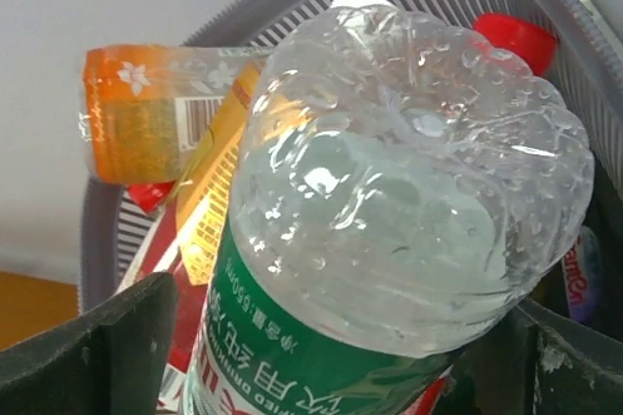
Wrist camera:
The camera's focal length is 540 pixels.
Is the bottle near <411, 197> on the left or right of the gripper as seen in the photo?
right

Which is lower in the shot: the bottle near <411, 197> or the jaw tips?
the jaw tips

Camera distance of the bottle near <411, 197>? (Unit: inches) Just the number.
3.2

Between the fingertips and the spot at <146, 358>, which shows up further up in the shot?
the fingertips

